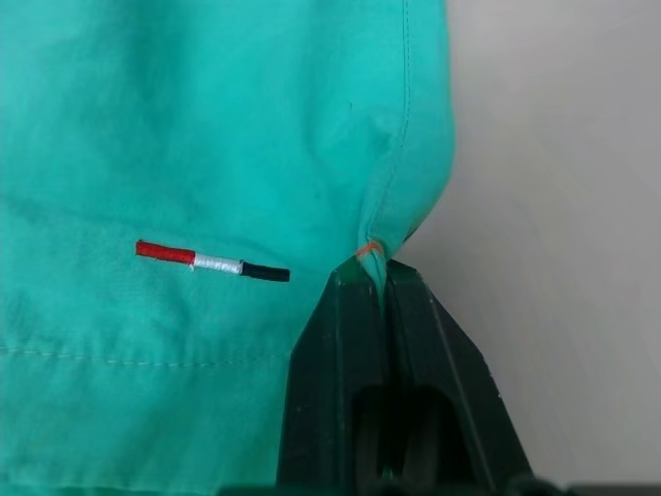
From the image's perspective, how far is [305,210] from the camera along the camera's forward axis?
0.110 meters

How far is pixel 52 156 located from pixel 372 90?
9.1cm

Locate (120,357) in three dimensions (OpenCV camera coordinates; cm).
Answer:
(-4.7, 2.4, 9.1)

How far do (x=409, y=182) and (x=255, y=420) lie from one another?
67 mm

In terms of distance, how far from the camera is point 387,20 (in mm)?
125

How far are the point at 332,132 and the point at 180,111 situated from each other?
1.81 inches

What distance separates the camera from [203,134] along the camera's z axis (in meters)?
0.119

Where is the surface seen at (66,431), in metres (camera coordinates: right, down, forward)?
(-0.055, 0.038, 0.084)

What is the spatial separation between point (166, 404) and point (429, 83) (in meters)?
0.108

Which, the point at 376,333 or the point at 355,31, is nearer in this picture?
the point at 376,333

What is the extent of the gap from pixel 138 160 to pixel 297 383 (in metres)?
0.083

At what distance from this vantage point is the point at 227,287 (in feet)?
0.333

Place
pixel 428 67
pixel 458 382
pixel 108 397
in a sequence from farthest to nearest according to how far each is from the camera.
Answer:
pixel 428 67
pixel 108 397
pixel 458 382

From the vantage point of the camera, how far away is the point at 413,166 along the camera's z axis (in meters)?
0.104

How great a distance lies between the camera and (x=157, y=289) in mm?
98

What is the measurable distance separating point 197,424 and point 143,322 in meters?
0.026

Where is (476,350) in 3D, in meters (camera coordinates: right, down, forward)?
(0.024, 0.017, 0.066)

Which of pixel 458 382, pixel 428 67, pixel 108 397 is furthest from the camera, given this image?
pixel 428 67

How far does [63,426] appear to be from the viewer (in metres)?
0.085

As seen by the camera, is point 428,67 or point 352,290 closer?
point 352,290

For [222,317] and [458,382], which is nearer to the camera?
[458,382]

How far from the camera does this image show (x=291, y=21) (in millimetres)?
127

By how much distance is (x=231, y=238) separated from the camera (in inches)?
4.24
